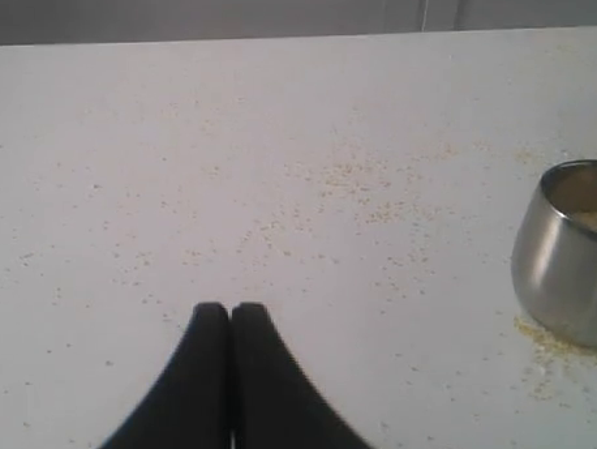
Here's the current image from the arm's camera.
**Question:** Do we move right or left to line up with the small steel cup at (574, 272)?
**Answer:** Right.

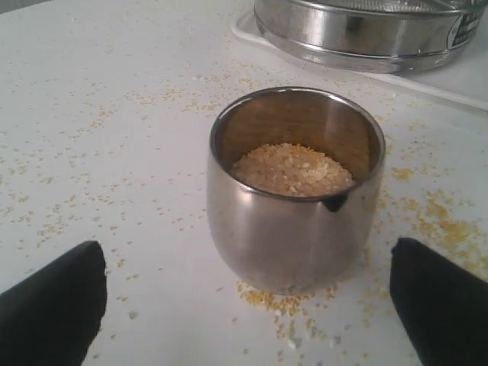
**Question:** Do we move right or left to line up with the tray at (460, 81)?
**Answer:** Right.

